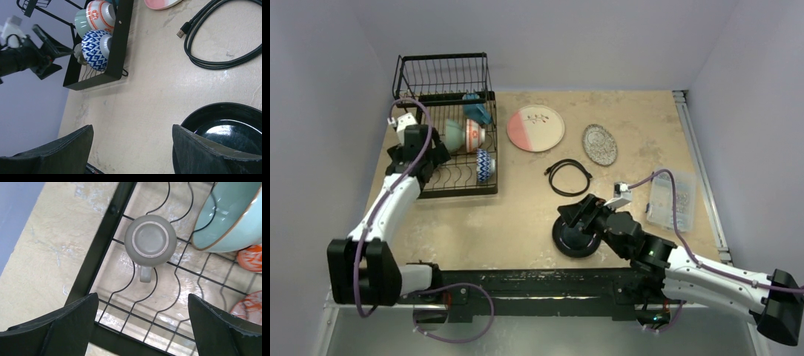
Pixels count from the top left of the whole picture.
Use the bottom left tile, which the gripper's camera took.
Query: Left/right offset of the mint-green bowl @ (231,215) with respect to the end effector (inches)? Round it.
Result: 4 in to the right
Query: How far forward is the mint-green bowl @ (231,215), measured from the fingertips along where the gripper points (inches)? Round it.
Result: 4 in
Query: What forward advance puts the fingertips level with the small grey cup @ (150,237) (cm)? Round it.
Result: 6 cm
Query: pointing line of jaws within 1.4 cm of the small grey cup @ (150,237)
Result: no
